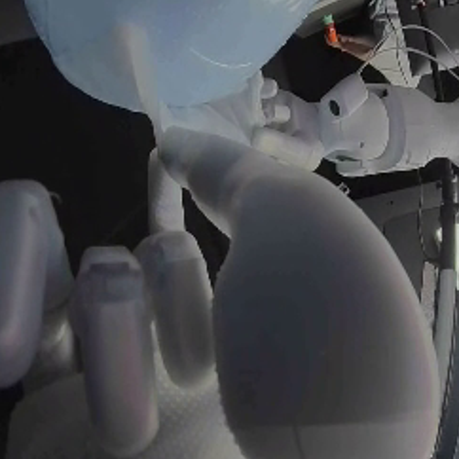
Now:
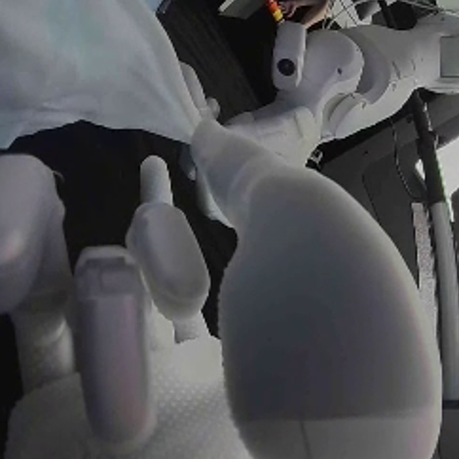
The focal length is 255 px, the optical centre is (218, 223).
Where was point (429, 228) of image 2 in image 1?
[435, 289]
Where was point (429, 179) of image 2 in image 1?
[444, 245]
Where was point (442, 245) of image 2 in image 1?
[444, 308]
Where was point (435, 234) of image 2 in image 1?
[439, 296]
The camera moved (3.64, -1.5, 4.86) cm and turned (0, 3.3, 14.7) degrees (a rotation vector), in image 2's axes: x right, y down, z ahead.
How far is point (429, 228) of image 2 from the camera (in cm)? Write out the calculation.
Same point in image 1: (435, 289)
Lens distortion: too large to triangulate
Estimated depth ≈ 46.0 cm
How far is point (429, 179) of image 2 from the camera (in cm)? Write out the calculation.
Same point in image 1: (444, 245)
Lens distortion: too large to triangulate
Estimated depth ≈ 48.4 cm
